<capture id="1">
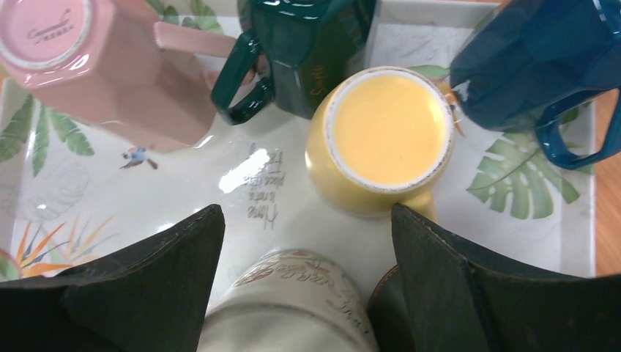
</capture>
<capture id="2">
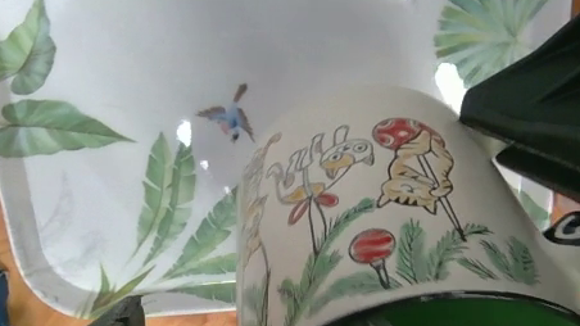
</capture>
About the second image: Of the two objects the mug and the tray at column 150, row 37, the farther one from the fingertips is the tray.
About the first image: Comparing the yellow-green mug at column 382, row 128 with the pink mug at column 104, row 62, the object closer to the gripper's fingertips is the yellow-green mug.
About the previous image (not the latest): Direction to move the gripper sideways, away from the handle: right.
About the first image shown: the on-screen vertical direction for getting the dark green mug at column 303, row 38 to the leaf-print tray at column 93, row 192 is down
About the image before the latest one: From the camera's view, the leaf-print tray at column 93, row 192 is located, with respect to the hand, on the left.
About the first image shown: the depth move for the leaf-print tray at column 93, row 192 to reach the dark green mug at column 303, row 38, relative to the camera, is closer
